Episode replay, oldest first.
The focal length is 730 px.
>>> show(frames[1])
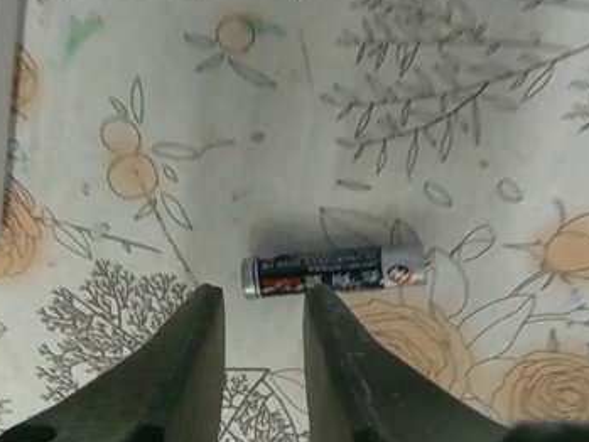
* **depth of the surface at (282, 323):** 7.1 in
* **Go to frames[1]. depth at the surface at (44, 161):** 6.9 in
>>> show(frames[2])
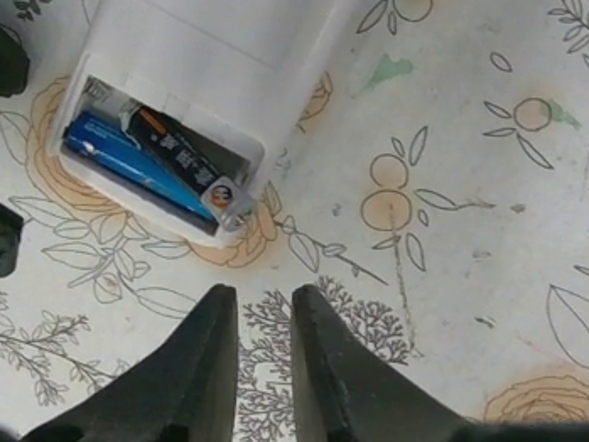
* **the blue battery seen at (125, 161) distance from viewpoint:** 7.1 in
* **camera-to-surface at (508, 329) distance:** 7.6 in
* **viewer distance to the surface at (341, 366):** 3.9 in
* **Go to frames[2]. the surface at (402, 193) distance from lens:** 7.3 in
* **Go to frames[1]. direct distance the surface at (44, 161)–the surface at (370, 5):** 3.4 in
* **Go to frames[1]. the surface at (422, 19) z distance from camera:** 6.0 in
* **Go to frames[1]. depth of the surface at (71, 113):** 6.7 in
